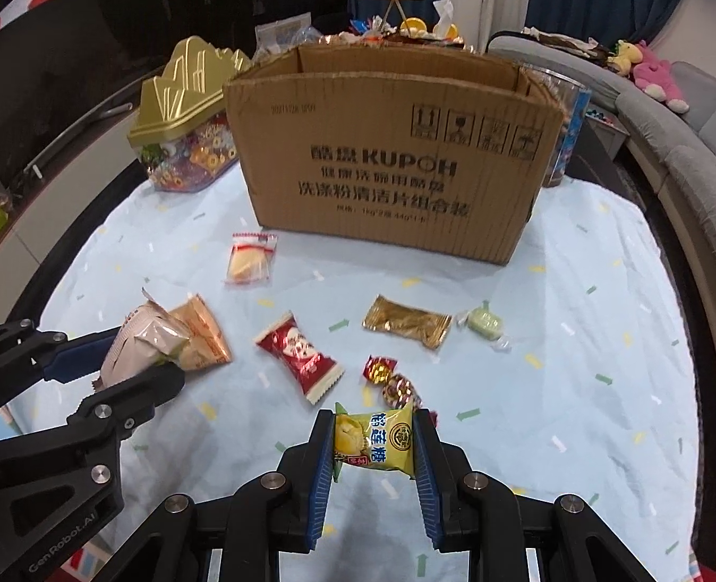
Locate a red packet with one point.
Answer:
(299, 356)

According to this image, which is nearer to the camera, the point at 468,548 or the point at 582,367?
the point at 468,548

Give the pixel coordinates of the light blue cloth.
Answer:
(580, 337)

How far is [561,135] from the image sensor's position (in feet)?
0.957

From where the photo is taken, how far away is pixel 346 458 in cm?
10.1

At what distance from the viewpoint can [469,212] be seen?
0.233m

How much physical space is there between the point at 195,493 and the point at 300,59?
40.1 cm

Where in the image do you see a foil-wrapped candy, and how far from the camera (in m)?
(392, 383), 0.192 m

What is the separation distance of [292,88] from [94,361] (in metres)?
0.196

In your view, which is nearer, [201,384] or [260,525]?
[260,525]

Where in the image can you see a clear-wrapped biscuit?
[248,260]

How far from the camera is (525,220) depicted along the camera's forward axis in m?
0.223

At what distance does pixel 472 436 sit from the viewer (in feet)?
0.599

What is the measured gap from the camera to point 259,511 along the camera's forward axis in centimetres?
6.1

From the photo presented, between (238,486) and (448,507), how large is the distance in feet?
0.527

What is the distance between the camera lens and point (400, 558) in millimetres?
139

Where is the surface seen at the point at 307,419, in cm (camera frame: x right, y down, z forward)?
(-3.3, 8.2, 19.7)

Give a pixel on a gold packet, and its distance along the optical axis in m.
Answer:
(405,319), 0.231 m

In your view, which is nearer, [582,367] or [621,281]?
[582,367]

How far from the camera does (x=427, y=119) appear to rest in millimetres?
183

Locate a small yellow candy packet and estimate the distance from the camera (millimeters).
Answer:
[375, 439], 99 millimeters

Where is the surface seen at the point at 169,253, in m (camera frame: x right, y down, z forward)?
(-0.198, -0.045, 0.304)

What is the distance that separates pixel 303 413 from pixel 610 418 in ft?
0.740
